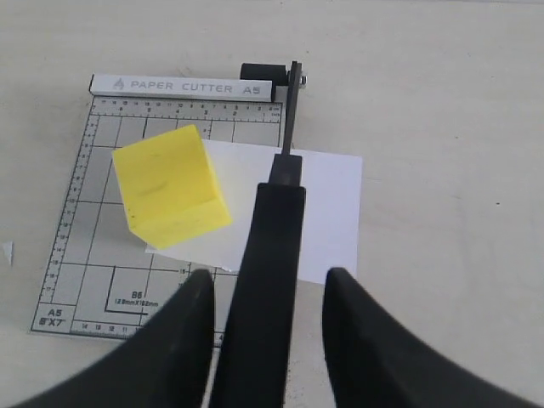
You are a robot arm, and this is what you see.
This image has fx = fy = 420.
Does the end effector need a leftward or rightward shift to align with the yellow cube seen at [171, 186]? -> Left, I think.
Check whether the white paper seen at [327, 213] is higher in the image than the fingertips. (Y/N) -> Y.
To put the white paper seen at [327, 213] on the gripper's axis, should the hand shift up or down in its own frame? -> Move the gripper down.
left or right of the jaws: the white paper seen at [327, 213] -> My answer: right.
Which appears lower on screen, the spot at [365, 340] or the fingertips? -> The spot at [365, 340] is lower in the shot.
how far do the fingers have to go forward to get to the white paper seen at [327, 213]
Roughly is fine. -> About 20 centimetres.
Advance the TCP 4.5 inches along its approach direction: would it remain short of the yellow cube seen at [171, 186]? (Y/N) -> Y
